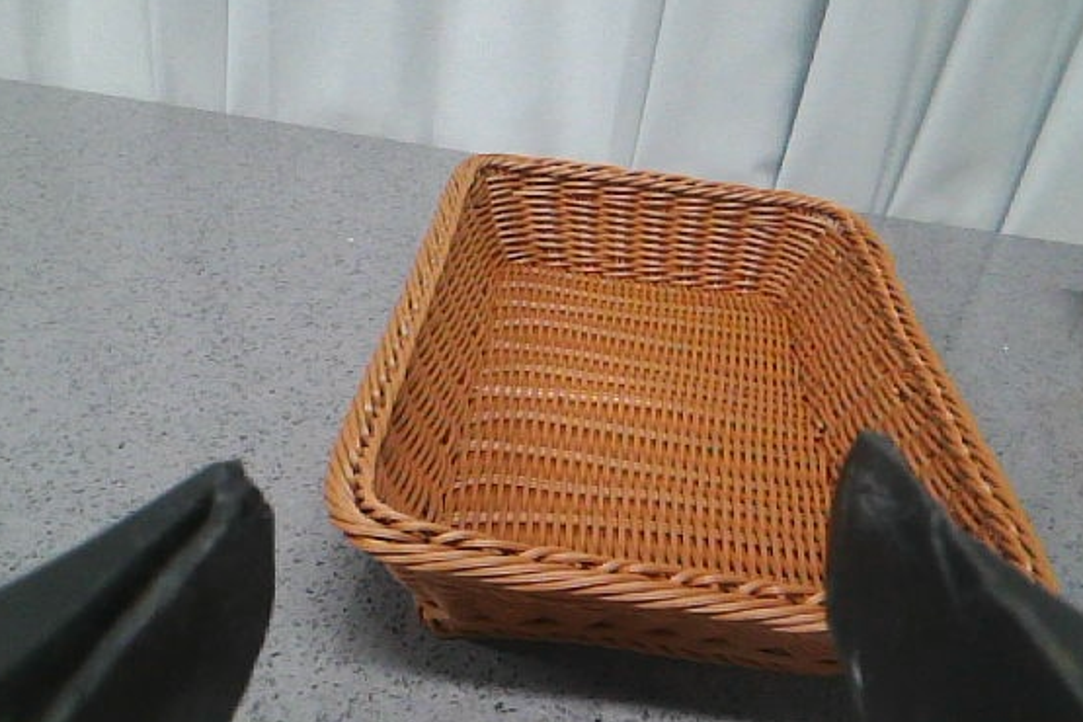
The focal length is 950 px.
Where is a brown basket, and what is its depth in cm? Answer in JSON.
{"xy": [670, 408], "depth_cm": 46.6}
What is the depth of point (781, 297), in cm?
57.6
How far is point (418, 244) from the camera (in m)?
0.60
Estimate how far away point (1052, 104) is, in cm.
73.9
